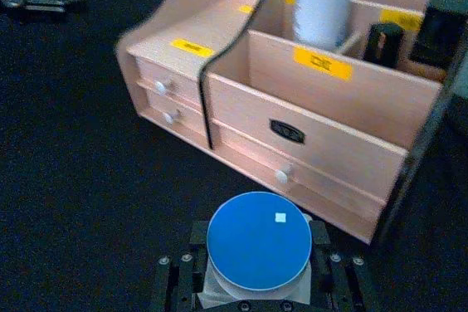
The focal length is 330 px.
[INFO] breadth of the blue lid located at x=259, y=236: 4.4 centimetres
[INFO] range to the dark oval badge located at x=281, y=129: 24.6 centimetres
